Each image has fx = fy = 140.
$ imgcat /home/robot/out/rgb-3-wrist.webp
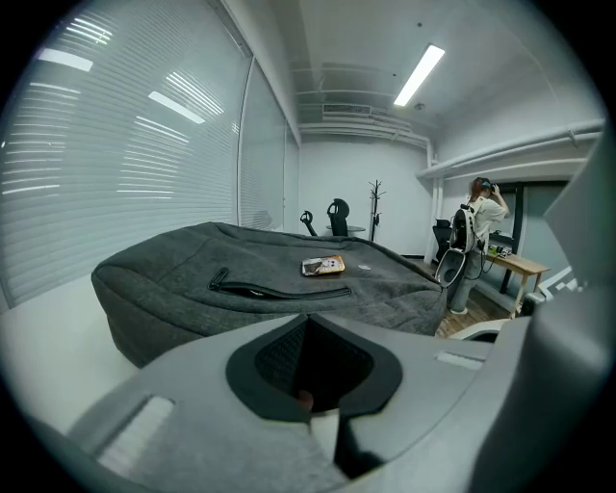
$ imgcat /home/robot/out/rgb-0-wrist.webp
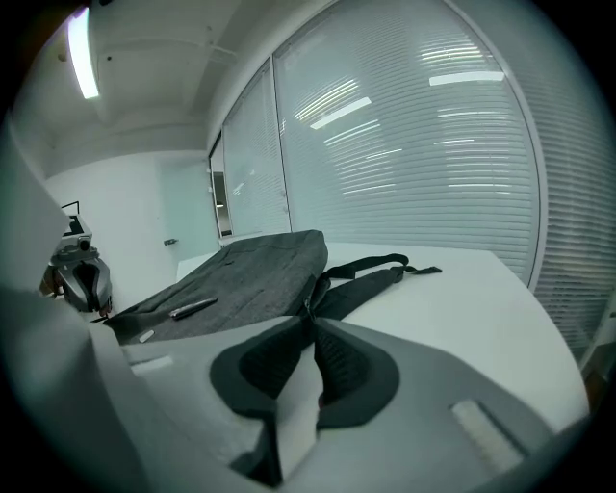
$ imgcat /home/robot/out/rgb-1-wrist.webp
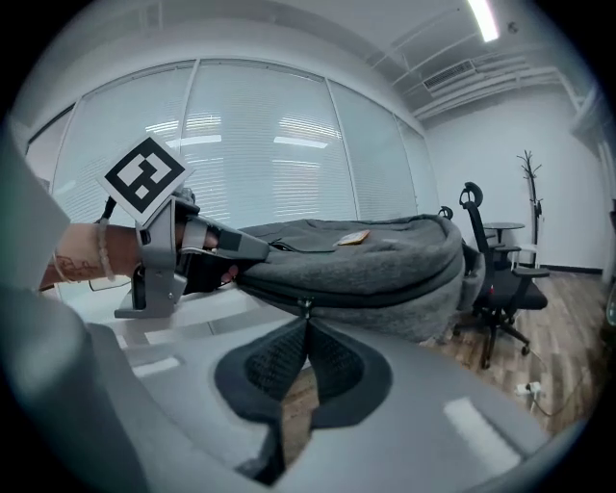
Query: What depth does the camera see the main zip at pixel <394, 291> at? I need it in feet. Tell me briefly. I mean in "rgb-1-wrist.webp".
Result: It's about 0.3 feet away.
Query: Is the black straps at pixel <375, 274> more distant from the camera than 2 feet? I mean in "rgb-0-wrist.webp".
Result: Nope
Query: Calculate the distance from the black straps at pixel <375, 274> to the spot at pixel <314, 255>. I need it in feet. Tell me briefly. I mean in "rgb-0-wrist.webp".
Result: Looks like 0.4 feet.
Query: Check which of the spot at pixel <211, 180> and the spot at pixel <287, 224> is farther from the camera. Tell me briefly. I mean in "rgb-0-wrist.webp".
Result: Probably the spot at pixel <211, 180>.
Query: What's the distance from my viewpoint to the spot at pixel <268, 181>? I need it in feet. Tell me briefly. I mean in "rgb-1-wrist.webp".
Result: Roughly 2.5 feet from the viewpoint.
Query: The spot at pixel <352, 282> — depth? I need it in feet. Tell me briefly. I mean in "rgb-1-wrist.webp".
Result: Estimated at 0.3 feet.
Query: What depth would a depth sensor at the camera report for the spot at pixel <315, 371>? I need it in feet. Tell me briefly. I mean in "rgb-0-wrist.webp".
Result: Estimated at 0.3 feet.
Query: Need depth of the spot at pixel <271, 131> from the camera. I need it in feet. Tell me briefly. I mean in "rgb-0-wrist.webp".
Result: Roughly 2.6 feet from the viewpoint.
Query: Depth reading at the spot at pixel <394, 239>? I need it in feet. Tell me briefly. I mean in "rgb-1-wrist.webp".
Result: It's roughly 0.7 feet from the lens.
